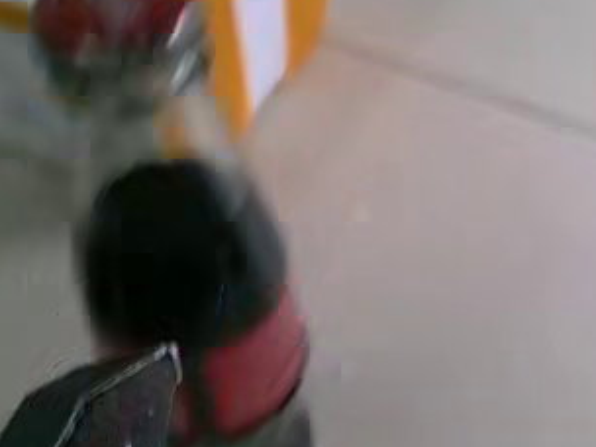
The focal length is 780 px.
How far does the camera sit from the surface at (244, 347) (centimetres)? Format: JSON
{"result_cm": 17.1}
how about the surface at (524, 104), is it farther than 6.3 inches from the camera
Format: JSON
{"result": true}
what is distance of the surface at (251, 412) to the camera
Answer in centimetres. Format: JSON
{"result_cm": 19.2}
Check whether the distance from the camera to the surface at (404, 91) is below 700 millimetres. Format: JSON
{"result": true}
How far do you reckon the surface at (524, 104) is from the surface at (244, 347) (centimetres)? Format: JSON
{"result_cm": 26.7}
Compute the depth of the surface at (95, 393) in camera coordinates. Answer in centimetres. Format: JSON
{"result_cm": 7.7}
